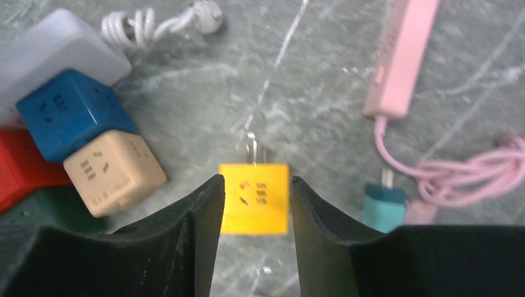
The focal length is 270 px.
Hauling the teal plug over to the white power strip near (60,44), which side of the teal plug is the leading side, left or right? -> left
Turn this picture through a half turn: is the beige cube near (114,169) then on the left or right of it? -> right
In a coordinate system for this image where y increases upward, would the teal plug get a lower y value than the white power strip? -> yes
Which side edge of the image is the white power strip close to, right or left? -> left
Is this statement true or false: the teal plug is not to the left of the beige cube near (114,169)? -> true
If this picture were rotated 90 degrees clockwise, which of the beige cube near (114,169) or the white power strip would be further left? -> the beige cube
